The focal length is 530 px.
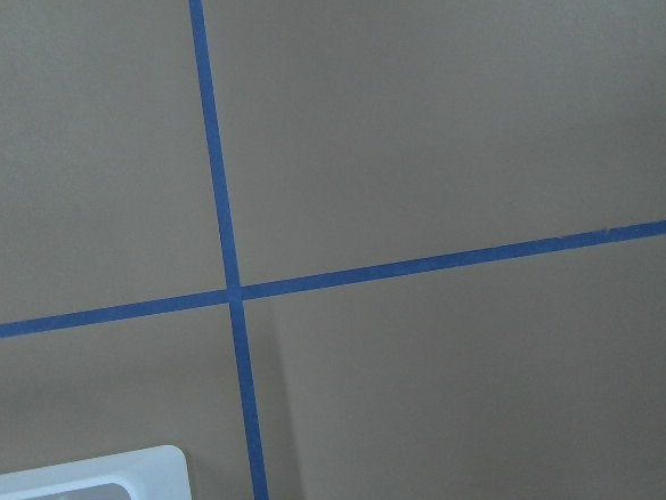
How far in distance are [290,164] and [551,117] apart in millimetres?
192

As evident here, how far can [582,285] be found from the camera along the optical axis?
371 millimetres

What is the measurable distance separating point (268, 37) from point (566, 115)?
0.227 metres

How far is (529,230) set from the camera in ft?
1.236

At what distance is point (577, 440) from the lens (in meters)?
0.360

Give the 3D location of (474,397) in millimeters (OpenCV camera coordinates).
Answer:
(98, 102, 366)

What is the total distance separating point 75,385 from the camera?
37.9cm

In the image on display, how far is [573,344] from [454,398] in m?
0.090

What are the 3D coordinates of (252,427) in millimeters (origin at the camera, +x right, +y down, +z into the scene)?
(-56, 124, 370)

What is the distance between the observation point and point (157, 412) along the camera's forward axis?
0.375 metres

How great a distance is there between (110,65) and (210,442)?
29.0cm

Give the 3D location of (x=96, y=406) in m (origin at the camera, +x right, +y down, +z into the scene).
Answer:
(-0.169, 0.112, 0.377)

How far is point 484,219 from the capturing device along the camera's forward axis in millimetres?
379

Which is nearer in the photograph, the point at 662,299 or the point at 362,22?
the point at 662,299

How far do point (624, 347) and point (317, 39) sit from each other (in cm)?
31.1

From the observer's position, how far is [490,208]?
0.380 metres

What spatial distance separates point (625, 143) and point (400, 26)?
0.183m

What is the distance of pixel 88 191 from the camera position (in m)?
0.394

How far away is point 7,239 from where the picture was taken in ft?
1.290
